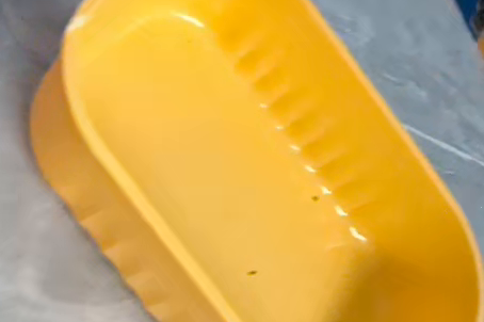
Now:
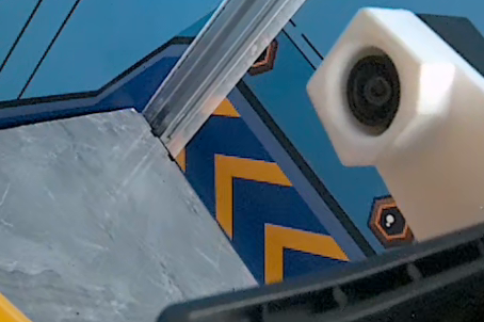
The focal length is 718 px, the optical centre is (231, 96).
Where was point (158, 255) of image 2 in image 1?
[396, 1]
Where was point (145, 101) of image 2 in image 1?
out of view
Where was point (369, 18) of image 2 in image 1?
moved
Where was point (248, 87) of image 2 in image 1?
out of view
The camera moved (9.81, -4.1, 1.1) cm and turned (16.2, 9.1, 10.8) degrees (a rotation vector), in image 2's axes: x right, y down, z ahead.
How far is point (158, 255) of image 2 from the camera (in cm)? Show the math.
Match in image 1: (396, 1)
Lens distortion: small, but non-square pixels can throw off triangulation
Estimated depth ≈ 57.3 cm
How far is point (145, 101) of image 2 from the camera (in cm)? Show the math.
Match in image 1: out of view, so can't triangulate
Estimated depth ≈ 72.0 cm
